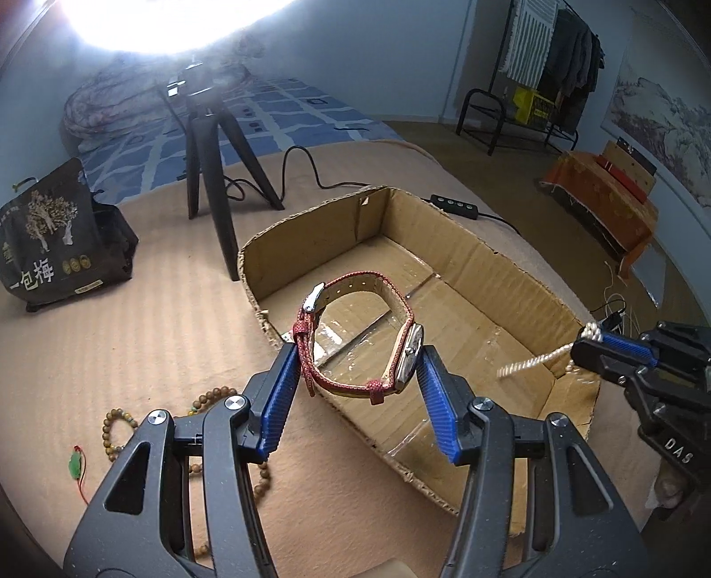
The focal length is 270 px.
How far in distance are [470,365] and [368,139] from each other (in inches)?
18.86

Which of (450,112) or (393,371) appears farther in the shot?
(450,112)

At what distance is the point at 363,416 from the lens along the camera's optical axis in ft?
0.561

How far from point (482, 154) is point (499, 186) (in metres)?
0.411

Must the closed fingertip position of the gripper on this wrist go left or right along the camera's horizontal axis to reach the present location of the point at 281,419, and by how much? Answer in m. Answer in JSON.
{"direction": "left", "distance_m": 0.025}

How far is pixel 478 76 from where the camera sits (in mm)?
1510

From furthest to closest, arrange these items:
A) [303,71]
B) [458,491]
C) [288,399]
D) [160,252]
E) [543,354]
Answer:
[303,71], [160,252], [543,354], [458,491], [288,399]

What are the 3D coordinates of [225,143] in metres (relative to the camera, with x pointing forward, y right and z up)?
(0.478, -0.276, 0.289)

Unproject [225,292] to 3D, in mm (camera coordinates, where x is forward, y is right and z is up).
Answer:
(233, -121, -11)

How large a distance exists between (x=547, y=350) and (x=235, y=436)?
0.809 ft

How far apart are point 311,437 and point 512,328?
19.3cm

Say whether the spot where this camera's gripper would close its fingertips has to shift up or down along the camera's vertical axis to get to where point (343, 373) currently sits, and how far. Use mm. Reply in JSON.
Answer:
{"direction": "down", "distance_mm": 32}

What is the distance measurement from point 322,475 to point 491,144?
1.801m

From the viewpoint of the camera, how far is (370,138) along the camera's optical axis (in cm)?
52.5

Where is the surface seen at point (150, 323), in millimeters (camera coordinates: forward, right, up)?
(198, -190, -39)

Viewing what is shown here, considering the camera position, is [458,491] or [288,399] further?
[458,491]

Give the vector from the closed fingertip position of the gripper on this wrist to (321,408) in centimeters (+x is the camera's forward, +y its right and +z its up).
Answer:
(4.5, -2.4, -5.5)

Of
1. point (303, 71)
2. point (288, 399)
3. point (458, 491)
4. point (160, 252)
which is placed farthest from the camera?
point (303, 71)

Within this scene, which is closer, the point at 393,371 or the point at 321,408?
the point at 393,371

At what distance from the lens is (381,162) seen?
0.425m

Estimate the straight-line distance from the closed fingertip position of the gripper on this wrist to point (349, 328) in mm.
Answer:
83

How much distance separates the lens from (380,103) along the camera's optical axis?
148.8 centimetres

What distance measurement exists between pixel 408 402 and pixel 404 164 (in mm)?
385

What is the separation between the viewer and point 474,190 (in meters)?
1.106

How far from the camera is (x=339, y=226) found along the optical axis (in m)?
0.247

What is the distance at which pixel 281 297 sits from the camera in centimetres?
22.7

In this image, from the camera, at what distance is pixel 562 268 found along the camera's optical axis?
2.720ft
